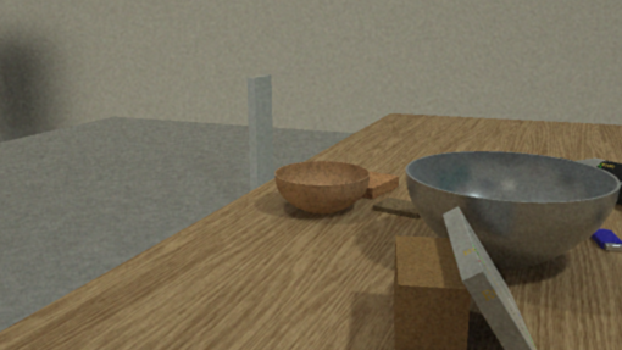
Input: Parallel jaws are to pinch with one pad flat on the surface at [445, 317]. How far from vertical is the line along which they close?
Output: 90 degrees
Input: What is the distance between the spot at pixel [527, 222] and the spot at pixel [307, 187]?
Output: 24 cm
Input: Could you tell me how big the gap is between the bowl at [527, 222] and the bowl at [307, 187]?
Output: 7 cm
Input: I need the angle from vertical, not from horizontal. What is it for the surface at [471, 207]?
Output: 7 degrees
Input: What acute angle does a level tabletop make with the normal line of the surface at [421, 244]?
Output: 90 degrees
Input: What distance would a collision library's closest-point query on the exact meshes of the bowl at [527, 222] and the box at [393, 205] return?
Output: 5 cm
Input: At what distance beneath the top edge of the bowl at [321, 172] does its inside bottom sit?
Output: 4 cm
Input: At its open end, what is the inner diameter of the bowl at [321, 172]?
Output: 11 cm
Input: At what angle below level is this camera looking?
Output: 15 degrees
